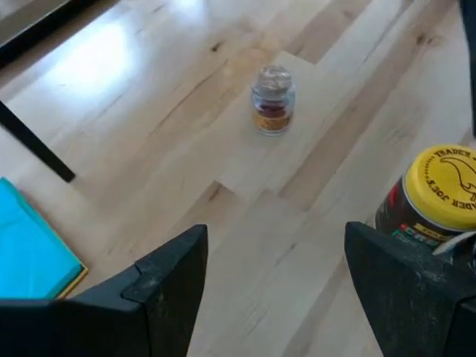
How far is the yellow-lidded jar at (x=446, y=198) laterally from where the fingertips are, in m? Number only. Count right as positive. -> 0.096
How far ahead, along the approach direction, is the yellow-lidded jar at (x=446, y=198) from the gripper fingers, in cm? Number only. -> 5.7
